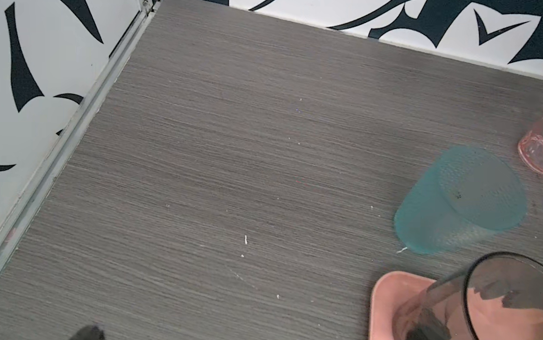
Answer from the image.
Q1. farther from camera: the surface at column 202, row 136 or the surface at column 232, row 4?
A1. the surface at column 232, row 4

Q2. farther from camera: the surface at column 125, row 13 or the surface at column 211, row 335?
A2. the surface at column 125, row 13

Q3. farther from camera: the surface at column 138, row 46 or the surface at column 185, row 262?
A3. the surface at column 138, row 46

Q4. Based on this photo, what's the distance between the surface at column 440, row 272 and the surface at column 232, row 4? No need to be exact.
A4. 528 mm

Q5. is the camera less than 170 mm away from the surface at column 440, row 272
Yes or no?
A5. no

